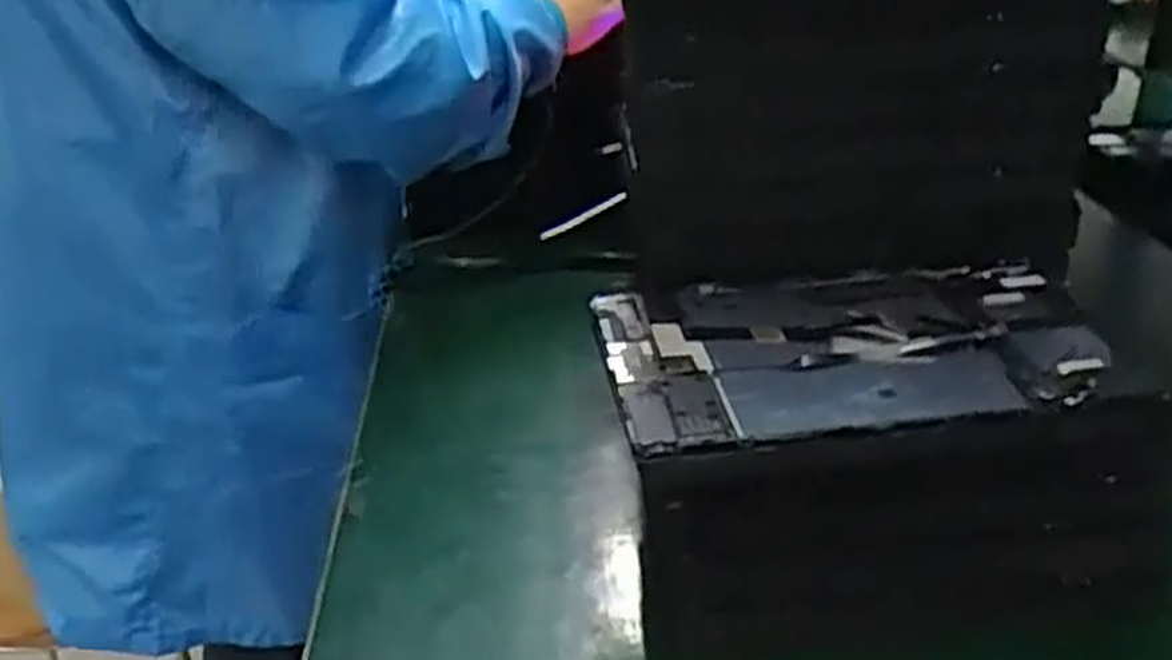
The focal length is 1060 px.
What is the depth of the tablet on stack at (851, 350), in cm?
50.3
